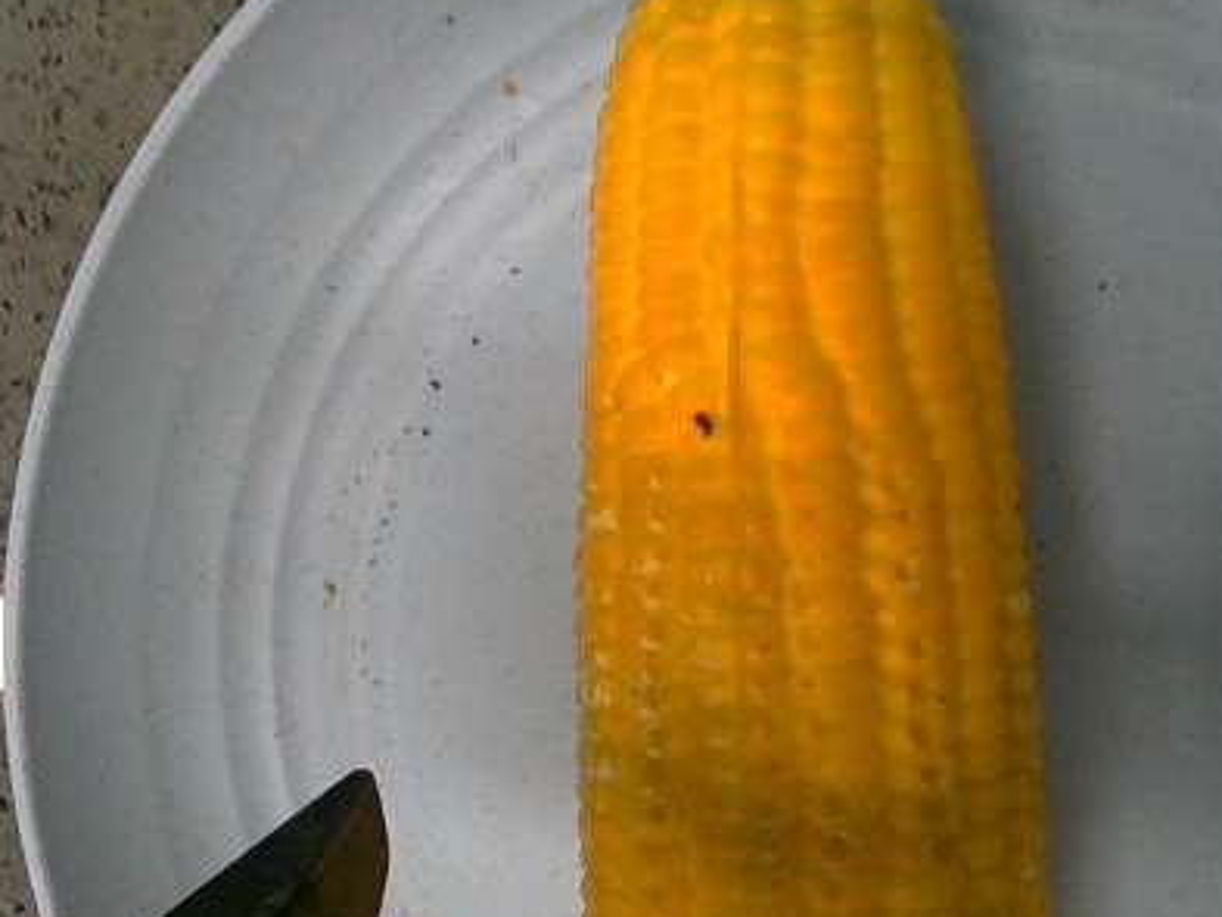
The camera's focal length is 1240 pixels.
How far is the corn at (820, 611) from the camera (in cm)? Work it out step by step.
True size ≈ 4.4 cm
Edges: (579, 620), (1027, 604)
Apparent size = √((1027 - 579)² + (620 - 604)²) = 448 px
Depth = focal length × true size / apparent size = 1240 × 4.4 / 448 = 12.2 cm
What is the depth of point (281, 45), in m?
0.14
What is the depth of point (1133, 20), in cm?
14.2
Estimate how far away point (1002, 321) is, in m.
0.15
